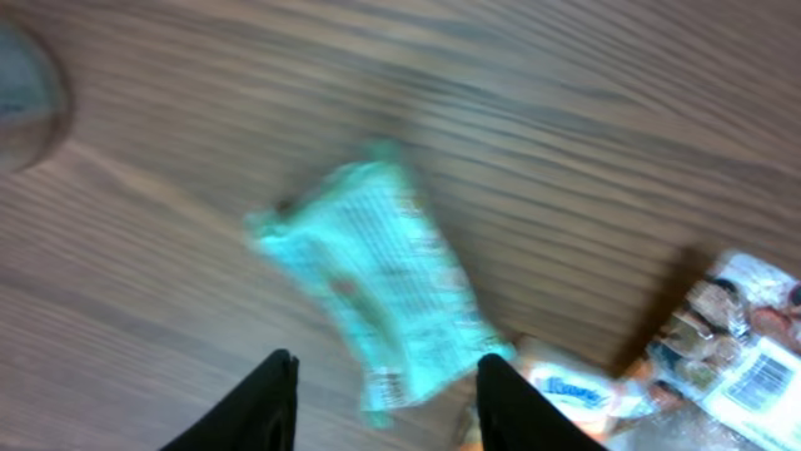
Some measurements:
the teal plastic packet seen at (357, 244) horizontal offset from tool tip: Left: 1.6 cm.
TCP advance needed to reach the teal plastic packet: 7.2 cm.
